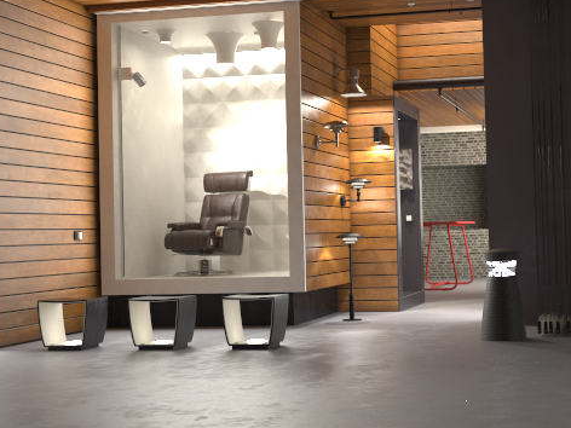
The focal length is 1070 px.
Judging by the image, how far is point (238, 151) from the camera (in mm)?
11861

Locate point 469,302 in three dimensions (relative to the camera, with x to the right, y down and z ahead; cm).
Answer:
(214, 104, 1232)

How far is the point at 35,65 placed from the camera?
31.3 feet

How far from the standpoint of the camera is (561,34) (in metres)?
8.50

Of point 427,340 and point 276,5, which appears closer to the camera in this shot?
point 427,340

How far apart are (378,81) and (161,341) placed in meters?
4.58

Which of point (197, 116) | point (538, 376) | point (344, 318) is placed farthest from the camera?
point (197, 116)

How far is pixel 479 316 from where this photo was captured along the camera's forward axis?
10.4m

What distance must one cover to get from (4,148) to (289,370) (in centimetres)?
360

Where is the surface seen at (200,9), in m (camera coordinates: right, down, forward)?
(-0.79, -1.93, 10.20)

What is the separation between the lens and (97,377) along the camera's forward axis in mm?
6785

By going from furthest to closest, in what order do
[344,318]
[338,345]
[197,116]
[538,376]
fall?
[197,116], [344,318], [338,345], [538,376]

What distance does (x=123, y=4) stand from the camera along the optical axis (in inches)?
404

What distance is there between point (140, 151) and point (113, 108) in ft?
2.28

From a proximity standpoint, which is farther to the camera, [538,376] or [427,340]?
[427,340]

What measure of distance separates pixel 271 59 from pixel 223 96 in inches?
26.7

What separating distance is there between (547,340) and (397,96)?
17.8ft

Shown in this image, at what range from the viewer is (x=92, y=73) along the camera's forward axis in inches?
413

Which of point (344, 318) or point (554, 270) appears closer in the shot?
point (554, 270)

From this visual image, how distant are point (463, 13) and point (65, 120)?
13.3 feet

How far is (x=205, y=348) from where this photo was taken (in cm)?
827

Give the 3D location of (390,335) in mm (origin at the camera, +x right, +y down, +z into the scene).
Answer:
(854, 995, 8746)

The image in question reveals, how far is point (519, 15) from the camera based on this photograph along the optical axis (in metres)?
9.42
